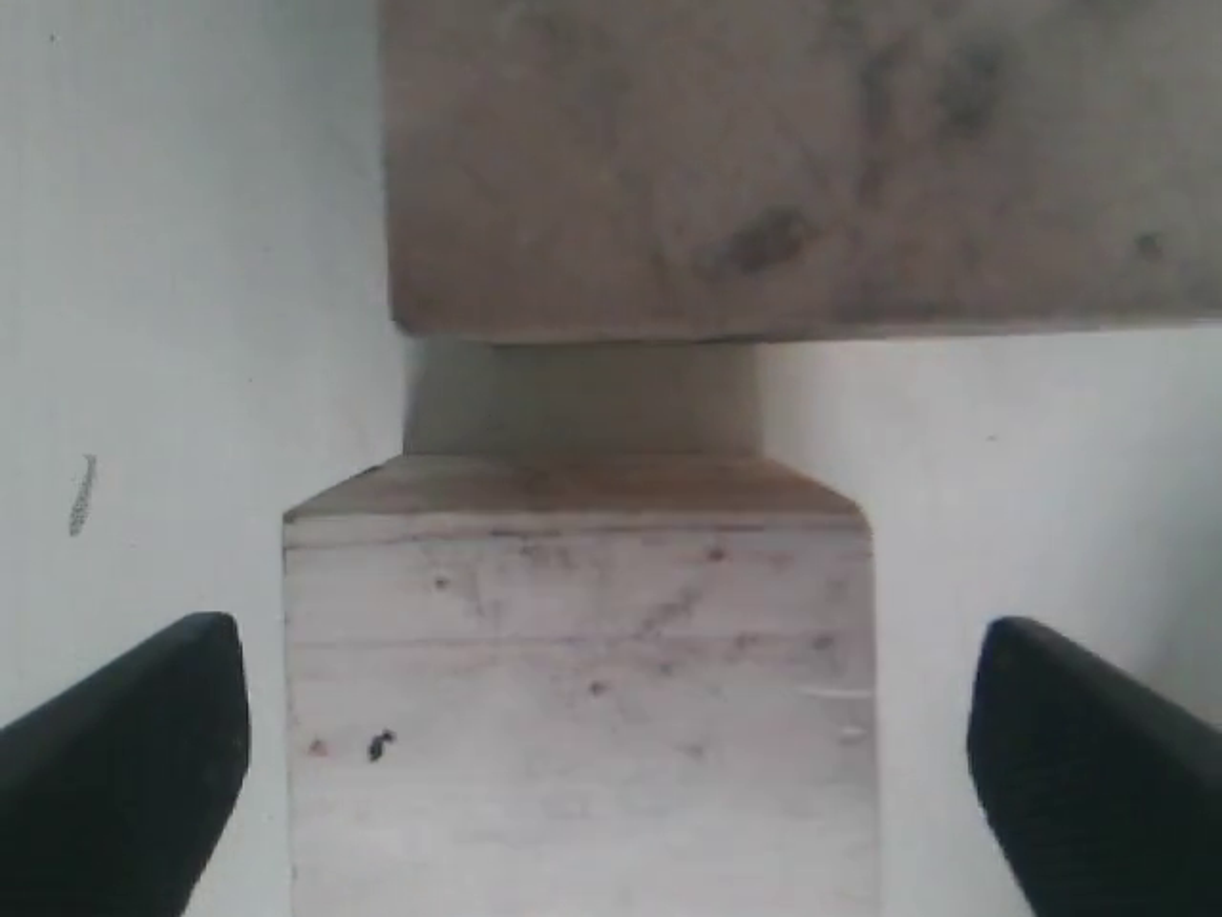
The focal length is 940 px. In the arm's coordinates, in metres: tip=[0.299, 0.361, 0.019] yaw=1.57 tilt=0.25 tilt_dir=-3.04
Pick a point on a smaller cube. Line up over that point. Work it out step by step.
Smaller cube: at (575, 652)
Spot straight below the gripper: (604, 676)
Offset right in the picture ~ -0.002 m
Offset up in the picture ~ 0.015 m
Picture right, in the arm's axes = (cos(yaw), sin(yaw)) = (cos(1.57), sin(1.57)) = (0.001, 1.000)
Picture up, in the arm's axes = (-sin(yaw), cos(yaw)) = (-1.000, 0.001)
Move = offset right * picture right + offset up * picture up = -0.002 * (0.001, 1.000) + 0.015 * (-1.000, 0.001) = (-0.015, -0.002) m
Goal = tip + move = (0.299, 0.361) + (-0.015, -0.002) = (0.284, 0.359) m
Length of the move = sqrt((-0.015)**2 + (-0.002)**2) = 0.015 m
Lined up already (within 0.02 m)? 0.015 < 0.02, so yes
